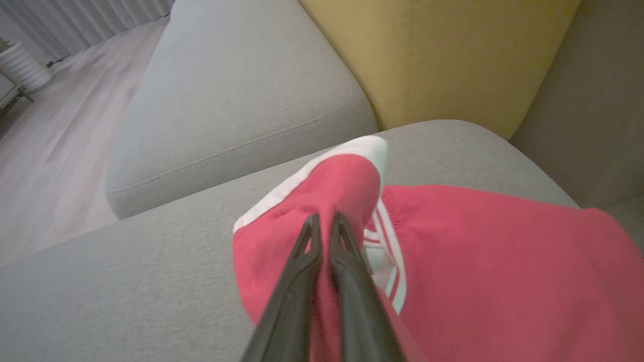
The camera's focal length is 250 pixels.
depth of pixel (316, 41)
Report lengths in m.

0.578 meters

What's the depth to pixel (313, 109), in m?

0.442 meters

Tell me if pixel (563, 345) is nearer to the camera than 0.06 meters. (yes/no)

No

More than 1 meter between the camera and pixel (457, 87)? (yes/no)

No

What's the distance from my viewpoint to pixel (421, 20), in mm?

326 millimeters

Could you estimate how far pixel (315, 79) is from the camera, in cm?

48.1 centimeters

